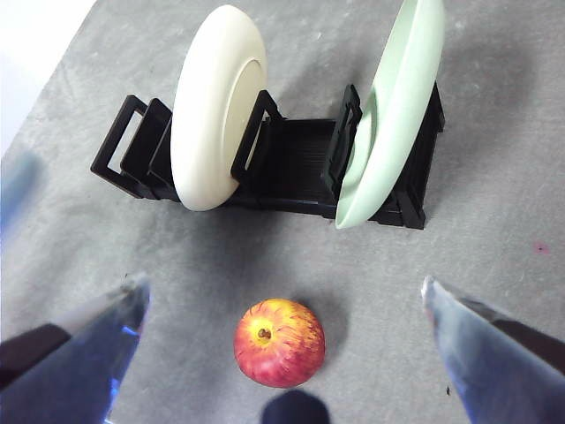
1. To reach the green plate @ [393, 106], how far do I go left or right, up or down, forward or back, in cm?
6.0 centimeters right, then 4.5 centimeters up, then 12.0 centimeters forward
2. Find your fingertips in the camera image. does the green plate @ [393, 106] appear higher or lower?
higher
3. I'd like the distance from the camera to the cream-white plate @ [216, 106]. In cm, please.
32.3 centimeters
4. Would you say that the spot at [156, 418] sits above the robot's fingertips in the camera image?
no
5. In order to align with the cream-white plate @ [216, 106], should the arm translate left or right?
left
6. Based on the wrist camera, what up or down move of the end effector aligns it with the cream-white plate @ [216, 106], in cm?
3.4 centimeters up
